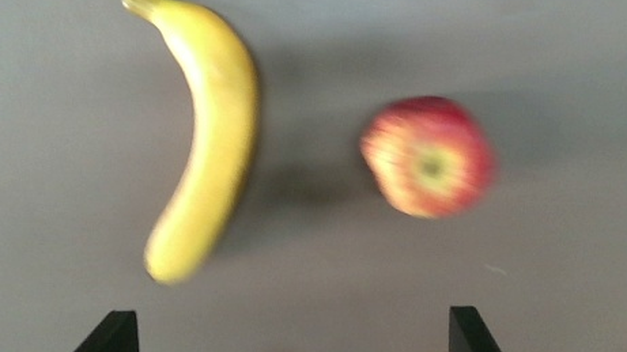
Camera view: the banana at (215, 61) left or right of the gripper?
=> Left
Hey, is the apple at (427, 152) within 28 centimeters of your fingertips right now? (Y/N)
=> Y
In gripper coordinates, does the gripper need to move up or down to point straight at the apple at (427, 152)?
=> Up
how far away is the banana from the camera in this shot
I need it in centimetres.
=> 32 centimeters
